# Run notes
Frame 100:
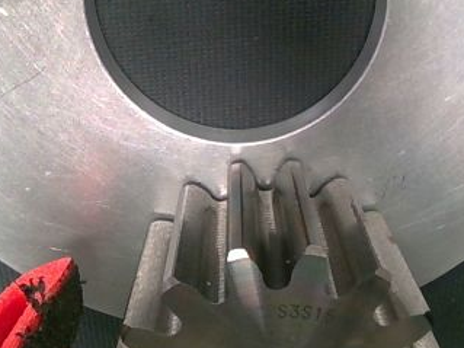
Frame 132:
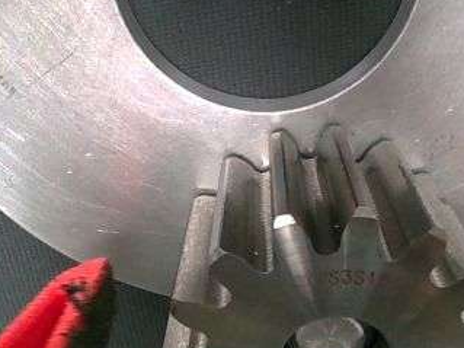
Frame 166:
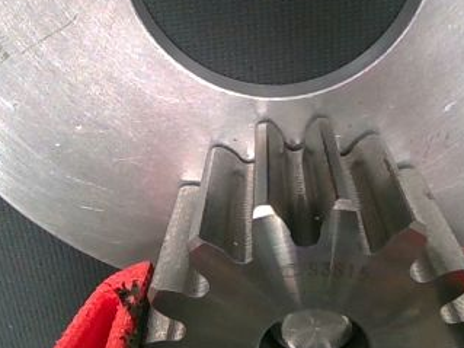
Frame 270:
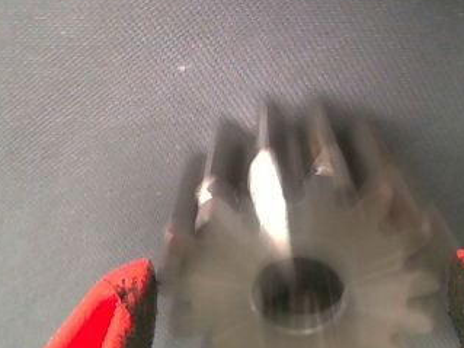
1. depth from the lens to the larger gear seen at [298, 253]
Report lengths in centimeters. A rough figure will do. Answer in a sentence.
The camera is 9cm from the larger gear seen at [298, 253].
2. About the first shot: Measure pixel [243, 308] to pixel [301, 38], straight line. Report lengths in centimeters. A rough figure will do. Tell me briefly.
Somewhere around 5cm.
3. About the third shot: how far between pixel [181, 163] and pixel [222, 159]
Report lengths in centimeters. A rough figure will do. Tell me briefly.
Estimated: 1cm.
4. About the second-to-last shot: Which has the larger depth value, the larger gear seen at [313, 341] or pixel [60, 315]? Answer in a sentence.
The more distant is pixel [60, 315].
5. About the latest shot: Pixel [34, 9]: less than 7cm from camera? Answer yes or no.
No.
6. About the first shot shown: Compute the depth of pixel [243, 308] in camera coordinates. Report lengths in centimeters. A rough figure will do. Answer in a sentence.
The depth is 8cm.
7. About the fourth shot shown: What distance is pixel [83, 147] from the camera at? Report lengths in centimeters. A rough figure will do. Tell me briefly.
Roughly 12cm.
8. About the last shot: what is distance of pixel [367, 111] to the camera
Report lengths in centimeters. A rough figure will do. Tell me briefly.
12cm.
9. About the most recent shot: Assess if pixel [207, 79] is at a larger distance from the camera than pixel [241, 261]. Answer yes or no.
Yes.
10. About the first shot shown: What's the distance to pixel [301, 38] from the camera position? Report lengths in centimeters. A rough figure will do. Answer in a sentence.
The depth is 10cm.
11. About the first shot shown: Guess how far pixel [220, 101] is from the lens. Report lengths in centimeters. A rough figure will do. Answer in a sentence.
I'd say 10cm.
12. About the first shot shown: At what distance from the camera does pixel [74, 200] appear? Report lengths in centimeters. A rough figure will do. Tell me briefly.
11cm, roughly.
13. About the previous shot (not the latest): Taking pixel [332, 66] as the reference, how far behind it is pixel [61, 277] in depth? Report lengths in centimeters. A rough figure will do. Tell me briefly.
3cm behind.
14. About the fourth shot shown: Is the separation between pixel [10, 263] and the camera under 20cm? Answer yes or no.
Yes.
